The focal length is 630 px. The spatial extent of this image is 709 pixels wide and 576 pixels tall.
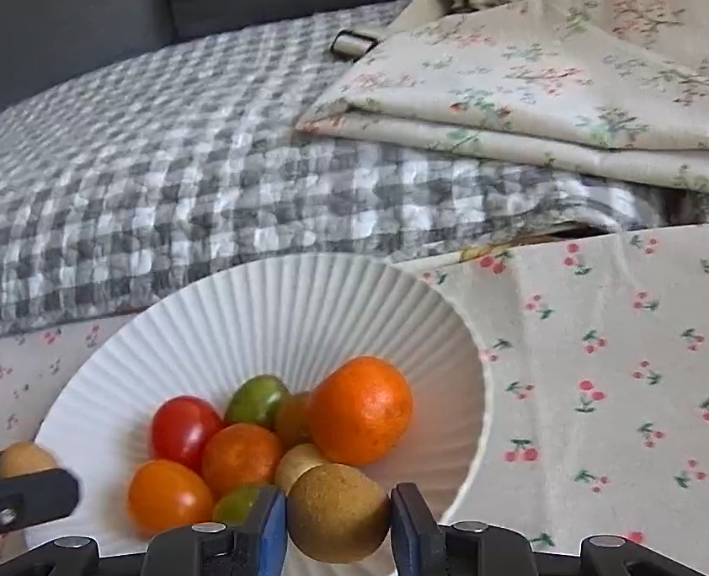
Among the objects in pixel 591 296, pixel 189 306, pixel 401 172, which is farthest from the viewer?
pixel 401 172

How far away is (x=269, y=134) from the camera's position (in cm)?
44.2

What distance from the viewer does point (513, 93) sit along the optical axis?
0.381 m

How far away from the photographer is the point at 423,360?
270 mm

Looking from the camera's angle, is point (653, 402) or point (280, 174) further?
point (280, 174)

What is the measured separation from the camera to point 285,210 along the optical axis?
0.387 m

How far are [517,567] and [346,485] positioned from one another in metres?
0.056

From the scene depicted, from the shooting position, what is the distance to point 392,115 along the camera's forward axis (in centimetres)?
39.3

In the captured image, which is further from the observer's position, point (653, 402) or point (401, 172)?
point (401, 172)

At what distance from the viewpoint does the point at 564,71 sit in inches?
16.49

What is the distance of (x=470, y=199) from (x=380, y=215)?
0.054m

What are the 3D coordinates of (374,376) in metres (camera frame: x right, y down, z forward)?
(0.007, 0.033, 0.235)

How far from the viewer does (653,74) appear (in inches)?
15.11

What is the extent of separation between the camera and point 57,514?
0.196 meters

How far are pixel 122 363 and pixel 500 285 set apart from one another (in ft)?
0.667

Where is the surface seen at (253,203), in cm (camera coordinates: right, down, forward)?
(-6.4, -5.5, 39.8)

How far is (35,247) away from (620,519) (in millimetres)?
428

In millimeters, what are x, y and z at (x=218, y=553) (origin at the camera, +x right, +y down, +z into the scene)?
(-22, 43, 94)

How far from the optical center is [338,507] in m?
0.126

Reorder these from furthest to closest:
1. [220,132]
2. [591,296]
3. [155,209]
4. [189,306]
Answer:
[220,132] > [155,209] > [189,306] > [591,296]

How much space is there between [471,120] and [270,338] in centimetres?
18.0

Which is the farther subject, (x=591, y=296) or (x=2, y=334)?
(x=2, y=334)

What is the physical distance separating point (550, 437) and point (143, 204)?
0.312 metres
